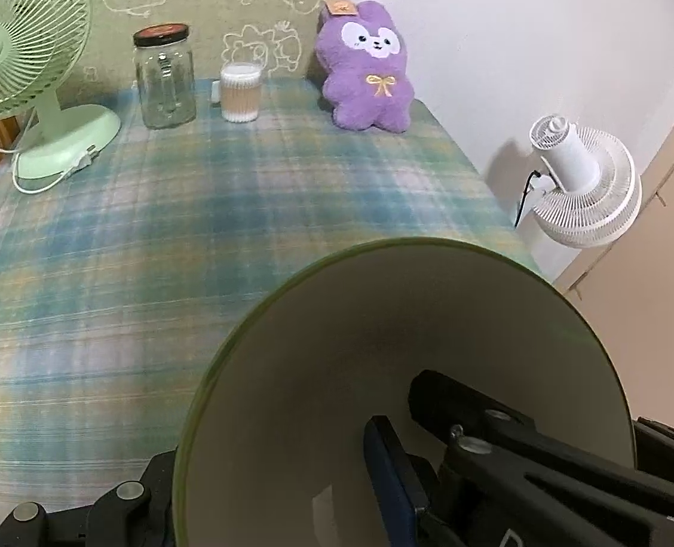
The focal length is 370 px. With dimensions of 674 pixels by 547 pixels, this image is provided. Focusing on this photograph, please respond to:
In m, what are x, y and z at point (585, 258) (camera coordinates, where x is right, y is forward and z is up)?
(0.928, 1.143, 0.090)

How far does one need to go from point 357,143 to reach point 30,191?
42.9cm

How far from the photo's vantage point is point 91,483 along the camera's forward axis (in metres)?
0.18

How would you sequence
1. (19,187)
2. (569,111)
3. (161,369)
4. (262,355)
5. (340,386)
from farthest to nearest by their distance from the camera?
(569,111)
(19,187)
(161,369)
(340,386)
(262,355)

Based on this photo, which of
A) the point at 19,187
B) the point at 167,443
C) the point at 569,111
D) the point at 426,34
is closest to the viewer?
the point at 167,443

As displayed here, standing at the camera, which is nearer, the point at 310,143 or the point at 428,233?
the point at 428,233

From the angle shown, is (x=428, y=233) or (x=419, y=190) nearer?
(x=428, y=233)

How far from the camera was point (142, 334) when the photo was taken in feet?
0.84

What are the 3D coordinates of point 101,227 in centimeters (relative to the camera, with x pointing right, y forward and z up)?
(-23.5, 31.5, 5.4)

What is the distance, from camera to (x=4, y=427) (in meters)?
0.18

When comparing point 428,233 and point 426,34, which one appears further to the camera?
point 426,34

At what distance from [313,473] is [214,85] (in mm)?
498

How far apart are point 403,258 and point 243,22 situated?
1.813ft

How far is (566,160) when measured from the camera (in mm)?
582

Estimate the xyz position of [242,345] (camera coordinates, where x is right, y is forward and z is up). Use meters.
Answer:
(-0.020, 0.075, -0.015)

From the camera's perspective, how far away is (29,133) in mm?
371

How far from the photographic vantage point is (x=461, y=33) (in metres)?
0.54

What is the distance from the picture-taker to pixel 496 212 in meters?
0.45

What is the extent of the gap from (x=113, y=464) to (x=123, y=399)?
50 millimetres

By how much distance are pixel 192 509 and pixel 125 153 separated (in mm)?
461

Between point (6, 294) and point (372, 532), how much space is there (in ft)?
1.21

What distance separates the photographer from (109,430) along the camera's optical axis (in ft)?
0.68

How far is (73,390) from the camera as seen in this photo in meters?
0.22
